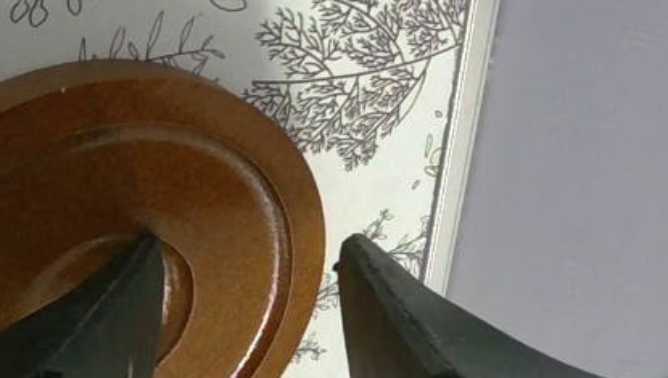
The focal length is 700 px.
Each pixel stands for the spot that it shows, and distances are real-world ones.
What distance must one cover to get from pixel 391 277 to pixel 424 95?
0.083 metres

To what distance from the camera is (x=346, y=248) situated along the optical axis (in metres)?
0.139

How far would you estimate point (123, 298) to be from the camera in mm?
103

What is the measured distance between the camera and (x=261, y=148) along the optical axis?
0.146 meters

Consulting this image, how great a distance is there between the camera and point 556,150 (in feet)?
0.807

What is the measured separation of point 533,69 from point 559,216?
5.1cm

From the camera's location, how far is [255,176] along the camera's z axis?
147 mm

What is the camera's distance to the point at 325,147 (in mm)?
173

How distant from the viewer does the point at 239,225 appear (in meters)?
0.151

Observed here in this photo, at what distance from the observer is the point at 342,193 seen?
0.602 ft

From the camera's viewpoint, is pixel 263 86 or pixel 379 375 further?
pixel 263 86

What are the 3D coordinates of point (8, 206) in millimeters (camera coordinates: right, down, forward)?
(-59, 3, 120)

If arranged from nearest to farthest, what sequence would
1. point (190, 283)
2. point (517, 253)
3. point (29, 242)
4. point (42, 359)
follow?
point (42, 359) → point (29, 242) → point (190, 283) → point (517, 253)

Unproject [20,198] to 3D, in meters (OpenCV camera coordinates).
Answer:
(-0.057, 0.002, 0.120)

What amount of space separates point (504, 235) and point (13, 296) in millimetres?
191

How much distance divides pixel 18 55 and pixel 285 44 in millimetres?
58

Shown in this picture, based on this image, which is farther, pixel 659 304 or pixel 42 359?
pixel 659 304

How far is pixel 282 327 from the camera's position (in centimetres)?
17.3

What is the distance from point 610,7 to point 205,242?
145 mm

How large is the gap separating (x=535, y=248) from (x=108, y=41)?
0.185 m

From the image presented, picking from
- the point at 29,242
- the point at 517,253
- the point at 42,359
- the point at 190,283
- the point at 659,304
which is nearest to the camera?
the point at 42,359

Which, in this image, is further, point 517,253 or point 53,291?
point 517,253

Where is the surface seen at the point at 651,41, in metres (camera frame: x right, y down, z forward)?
(0.090, -0.043, 0.209)
